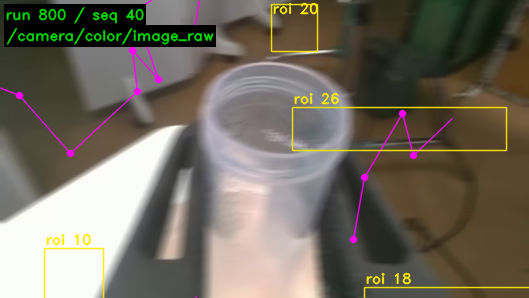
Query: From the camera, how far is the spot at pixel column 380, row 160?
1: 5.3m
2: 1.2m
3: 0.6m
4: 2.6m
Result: 2: 1.2m
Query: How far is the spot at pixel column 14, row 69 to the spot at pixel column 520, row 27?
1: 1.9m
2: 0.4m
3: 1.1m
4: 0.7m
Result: 1: 1.9m
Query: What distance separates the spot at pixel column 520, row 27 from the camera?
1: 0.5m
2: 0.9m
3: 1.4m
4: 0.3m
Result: 3: 1.4m
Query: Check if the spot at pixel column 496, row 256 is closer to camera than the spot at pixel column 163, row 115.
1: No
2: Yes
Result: 2: Yes
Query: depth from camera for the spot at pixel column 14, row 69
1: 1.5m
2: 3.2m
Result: 1: 1.5m
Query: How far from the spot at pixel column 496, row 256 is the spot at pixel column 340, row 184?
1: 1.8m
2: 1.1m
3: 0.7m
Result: 2: 1.1m
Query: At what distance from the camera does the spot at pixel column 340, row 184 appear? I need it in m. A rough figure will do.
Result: 0.1m
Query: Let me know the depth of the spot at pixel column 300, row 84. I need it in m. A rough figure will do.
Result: 0.1m
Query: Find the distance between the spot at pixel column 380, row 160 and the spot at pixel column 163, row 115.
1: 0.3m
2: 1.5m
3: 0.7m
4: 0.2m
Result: 3: 0.7m
